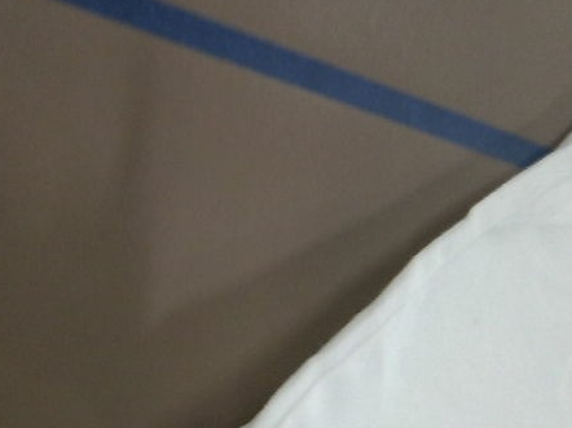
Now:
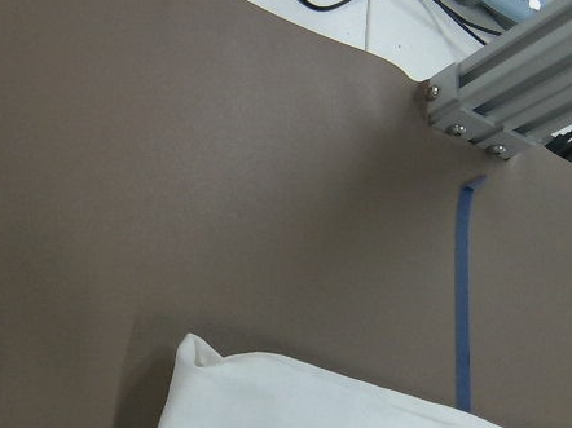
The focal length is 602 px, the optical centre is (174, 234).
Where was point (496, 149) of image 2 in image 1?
out of view
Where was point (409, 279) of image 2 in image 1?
out of view
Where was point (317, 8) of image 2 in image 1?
out of view
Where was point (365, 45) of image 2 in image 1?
out of view
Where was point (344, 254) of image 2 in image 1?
out of view
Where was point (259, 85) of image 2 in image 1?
out of view
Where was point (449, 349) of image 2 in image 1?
out of view
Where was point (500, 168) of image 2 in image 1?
out of view
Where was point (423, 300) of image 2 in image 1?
out of view
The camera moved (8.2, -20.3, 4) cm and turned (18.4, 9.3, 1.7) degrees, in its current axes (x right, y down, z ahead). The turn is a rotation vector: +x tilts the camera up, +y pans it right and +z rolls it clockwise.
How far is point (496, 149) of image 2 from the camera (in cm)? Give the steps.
Match in image 1: out of view, so can't triangulate
Depth ~ 36.3 cm
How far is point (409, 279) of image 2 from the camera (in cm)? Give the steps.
Match in image 1: out of view, so can't triangulate
Depth ~ 31.8 cm
